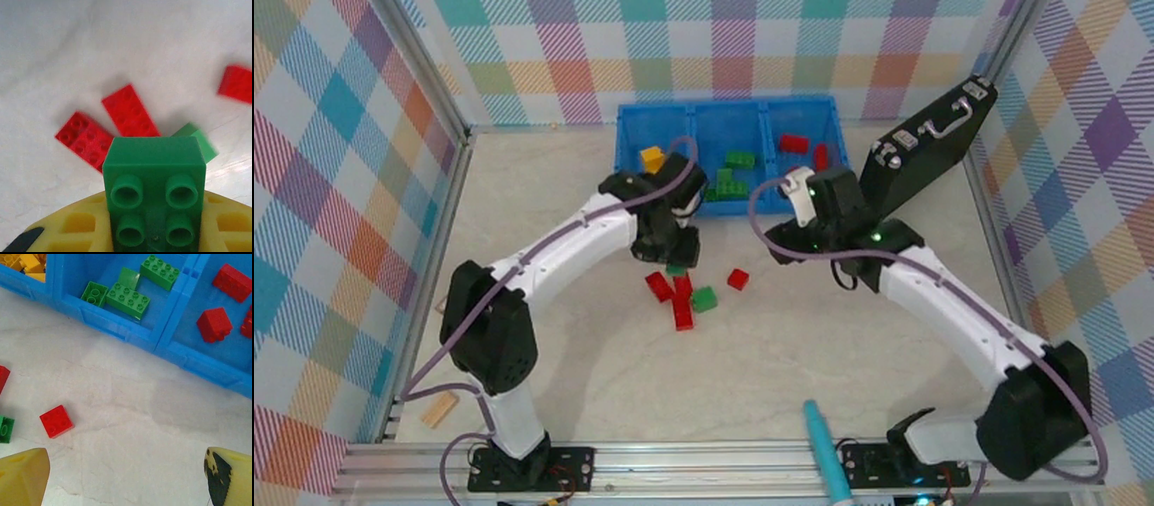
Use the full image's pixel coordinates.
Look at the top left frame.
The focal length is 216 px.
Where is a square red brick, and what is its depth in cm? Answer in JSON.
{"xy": [241, 84], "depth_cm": 19.8}
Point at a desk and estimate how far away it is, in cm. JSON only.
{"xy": [163, 38], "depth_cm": 20.1}
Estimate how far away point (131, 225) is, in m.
0.064
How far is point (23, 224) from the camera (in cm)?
22.0
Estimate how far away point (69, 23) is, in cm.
19.1
